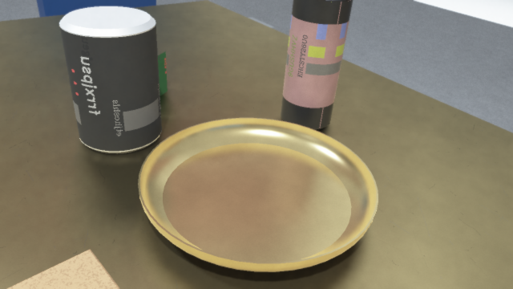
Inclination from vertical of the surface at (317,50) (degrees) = 0
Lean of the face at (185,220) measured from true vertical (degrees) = 90
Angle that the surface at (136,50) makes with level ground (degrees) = 90
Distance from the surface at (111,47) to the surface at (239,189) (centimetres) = 14.5
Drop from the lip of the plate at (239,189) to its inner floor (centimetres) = 1.8
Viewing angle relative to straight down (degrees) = 58
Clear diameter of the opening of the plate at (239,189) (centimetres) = 17.5
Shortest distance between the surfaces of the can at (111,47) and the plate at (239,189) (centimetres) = 2.7
